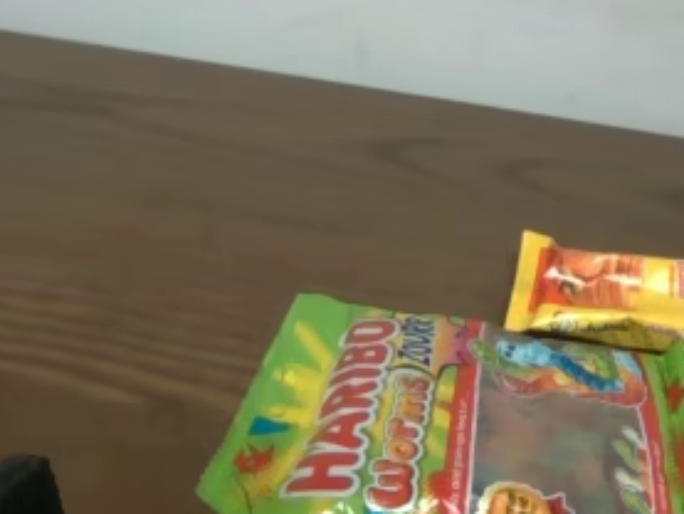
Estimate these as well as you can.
Operator: Okay, the surface at column 428, row 164 versus the surface at column 40, row 290: which one's closer to the camera?
Robot: the surface at column 40, row 290
Operator: How far back from the lens is the surface at column 396, row 218?
Robot: 46.0 centimetres
Operator: If I'm looking through this camera, how far away is the surface at column 137, row 492?
Robot: 29.6 centimetres
Operator: The surface at column 16, row 260 is how far from the camera?
Robot: 40.1 centimetres
Operator: How far off is the surface at column 504, row 144 from whoever took this picture?
Robot: 54.9 centimetres
Operator: What's the camera's distance to the surface at column 556, row 401?
Robot: 31.8 centimetres
Operator: For the log: distance between the surface at column 428, row 164 and the surface at column 556, row 401?
Robot: 23.4 centimetres
